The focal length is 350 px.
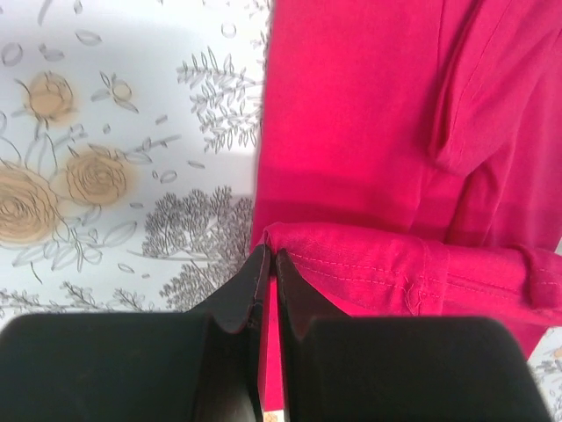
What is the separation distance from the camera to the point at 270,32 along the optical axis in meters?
0.157

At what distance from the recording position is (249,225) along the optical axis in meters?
0.192

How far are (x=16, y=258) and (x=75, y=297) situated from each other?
0.114ft

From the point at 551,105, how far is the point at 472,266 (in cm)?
10.5

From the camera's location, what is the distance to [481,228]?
200 mm

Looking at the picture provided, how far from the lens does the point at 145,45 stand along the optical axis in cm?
14.8

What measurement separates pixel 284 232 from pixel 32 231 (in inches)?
4.87

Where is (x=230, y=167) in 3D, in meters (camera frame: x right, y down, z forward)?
(-0.022, -0.024, 0.177)

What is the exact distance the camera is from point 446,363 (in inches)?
1.17

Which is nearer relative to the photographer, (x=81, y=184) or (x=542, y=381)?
(x=81, y=184)

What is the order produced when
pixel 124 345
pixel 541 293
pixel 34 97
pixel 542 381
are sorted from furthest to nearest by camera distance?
1. pixel 542 381
2. pixel 541 293
3. pixel 34 97
4. pixel 124 345

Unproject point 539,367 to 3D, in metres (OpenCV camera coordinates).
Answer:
(0.243, 0.140, 0.312)

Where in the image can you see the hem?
[290,247]

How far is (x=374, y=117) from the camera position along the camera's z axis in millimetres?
175

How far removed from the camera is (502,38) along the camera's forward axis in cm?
16.5

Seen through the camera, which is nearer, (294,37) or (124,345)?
(124,345)

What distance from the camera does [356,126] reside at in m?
0.175
